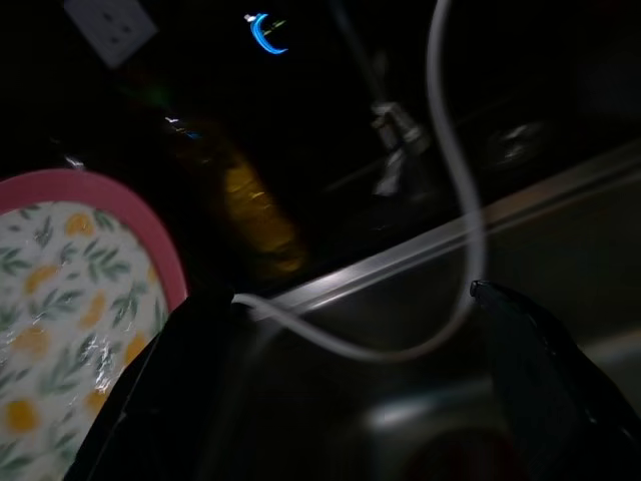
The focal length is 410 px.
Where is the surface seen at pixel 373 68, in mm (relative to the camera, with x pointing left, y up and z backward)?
(-51, 156, -400)

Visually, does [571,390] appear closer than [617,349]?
Yes

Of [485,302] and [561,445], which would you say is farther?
[485,302]

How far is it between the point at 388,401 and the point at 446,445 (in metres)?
0.093

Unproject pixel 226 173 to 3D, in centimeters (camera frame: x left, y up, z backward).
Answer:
(10.9, 6.3, -47.1)

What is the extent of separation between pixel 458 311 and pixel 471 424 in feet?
0.433

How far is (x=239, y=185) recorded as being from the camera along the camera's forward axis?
475 mm

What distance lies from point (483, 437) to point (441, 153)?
0.280 meters

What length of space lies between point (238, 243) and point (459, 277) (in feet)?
0.871

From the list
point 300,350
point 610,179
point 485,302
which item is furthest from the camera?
point 300,350

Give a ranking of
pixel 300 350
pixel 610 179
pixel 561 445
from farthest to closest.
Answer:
pixel 300 350 > pixel 610 179 > pixel 561 445

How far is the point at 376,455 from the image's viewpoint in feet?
1.529

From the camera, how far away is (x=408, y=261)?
0.429 metres

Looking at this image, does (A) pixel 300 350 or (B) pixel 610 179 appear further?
(A) pixel 300 350

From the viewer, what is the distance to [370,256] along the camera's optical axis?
0.448 metres

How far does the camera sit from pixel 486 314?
9.7 centimetres

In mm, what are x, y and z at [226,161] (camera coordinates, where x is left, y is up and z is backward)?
(107, 76, -462)

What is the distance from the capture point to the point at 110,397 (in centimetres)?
6.6

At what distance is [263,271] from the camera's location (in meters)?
0.519

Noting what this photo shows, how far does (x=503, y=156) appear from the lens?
0.423m

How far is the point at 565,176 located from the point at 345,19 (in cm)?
25.3

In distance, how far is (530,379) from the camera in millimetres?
80

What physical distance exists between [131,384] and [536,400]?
7.4 cm
